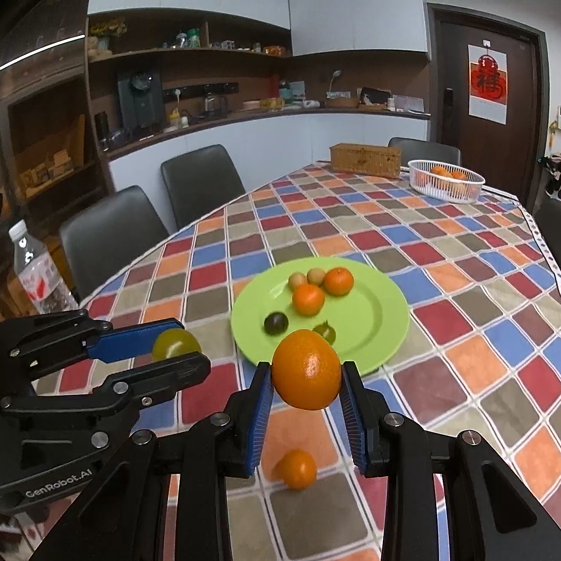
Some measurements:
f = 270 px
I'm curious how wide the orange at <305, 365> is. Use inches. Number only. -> 1.2
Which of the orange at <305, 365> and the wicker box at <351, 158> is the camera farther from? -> wicker box
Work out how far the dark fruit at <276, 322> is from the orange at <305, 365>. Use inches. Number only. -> 8.1
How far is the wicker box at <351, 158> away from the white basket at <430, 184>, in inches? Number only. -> 12.3
